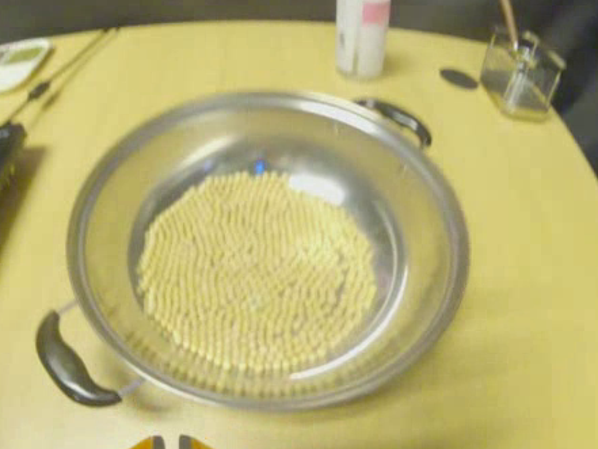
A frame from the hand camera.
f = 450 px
further back: pixel (353, 217) or pixel (265, 334)	Pixel (353, 217)
range pixel (223, 346) to pixel (335, 343)	8.0 cm
wide steel pot pixel	(265, 248)
pixel of the bottle	(362, 16)
